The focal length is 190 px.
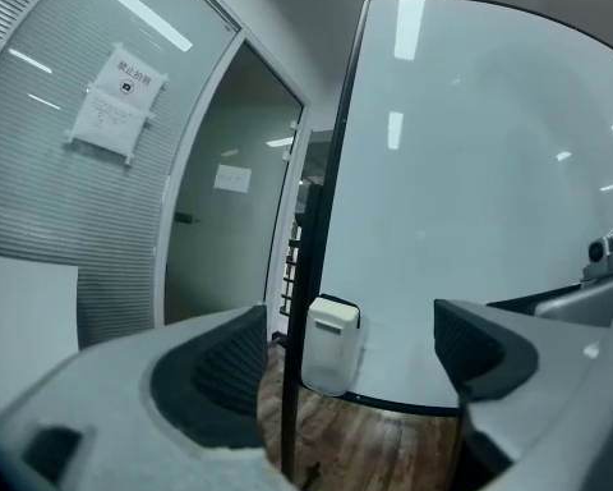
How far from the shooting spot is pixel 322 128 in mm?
1620

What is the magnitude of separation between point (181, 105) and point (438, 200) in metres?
1.260

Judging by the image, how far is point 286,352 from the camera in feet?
0.967

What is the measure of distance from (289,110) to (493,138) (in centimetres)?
178.7

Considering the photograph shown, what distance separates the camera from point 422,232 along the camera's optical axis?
8.74 inches

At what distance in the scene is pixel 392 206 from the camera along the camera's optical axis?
0.239 m

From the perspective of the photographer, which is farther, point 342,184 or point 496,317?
point 342,184

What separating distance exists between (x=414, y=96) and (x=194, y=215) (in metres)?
1.405

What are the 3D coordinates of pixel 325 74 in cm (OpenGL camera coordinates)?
(11.6, 173.4, -151.6)

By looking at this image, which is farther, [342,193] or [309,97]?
[309,97]

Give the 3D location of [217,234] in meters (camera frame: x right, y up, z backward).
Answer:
(-0.669, 0.069, -1.438)

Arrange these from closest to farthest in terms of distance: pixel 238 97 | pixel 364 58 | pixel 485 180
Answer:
pixel 485 180 < pixel 364 58 < pixel 238 97

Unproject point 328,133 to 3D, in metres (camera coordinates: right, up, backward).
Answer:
(0.182, 1.054, -1.622)

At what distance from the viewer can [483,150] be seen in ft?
0.577

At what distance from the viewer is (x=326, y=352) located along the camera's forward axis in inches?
8.35

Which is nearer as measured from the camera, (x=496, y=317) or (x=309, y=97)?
(x=496, y=317)

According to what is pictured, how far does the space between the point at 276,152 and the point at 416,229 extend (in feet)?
5.356

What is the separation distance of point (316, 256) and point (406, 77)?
336 millimetres

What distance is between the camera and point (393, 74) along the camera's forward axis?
22.8 cm

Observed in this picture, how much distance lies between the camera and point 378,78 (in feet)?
0.789

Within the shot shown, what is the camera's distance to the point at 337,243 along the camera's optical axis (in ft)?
0.898

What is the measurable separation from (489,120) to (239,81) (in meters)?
1.559

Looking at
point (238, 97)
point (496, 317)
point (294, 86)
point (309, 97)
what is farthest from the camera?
point (309, 97)
